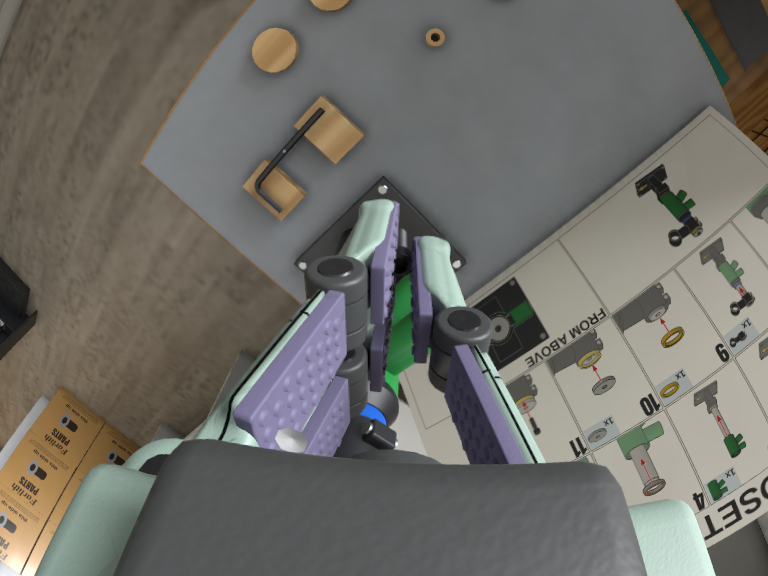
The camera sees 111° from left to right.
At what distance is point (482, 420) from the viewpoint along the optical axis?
7.4 cm

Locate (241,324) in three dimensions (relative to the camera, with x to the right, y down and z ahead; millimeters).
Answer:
(-540, 138, 1431)

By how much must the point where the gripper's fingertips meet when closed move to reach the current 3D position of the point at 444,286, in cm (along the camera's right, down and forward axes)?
(1.1, 0.2, -2.1)

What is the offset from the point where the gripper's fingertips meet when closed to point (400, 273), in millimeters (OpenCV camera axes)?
(0, -3, 10)

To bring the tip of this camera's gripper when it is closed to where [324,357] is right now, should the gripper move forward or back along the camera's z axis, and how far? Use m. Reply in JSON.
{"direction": "back", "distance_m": 0.053}

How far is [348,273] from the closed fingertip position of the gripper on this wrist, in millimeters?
46

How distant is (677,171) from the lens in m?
0.269

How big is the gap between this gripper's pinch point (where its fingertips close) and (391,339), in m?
0.087

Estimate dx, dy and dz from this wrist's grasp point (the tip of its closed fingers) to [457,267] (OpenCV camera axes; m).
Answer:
(0.061, -0.016, 0.224)

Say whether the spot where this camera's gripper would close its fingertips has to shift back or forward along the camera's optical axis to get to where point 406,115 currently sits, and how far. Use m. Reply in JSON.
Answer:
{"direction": "forward", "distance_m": 0.168}

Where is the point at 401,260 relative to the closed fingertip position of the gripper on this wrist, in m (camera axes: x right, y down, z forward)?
(0.000, -0.007, 0.011)

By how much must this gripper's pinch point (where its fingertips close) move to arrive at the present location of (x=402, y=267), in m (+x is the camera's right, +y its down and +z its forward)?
(0.000, -0.005, 0.012)

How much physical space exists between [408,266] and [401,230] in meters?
0.026

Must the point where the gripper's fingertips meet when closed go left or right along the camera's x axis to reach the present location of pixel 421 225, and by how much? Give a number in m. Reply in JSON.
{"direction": "right", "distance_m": 0.026}

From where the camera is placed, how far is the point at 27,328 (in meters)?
1.485

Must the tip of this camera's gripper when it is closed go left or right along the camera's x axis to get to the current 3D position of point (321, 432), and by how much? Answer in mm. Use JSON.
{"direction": "left", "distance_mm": 21}

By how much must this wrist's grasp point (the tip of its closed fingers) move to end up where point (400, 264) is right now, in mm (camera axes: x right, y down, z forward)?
(0, -6, 12)

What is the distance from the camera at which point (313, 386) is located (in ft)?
0.245
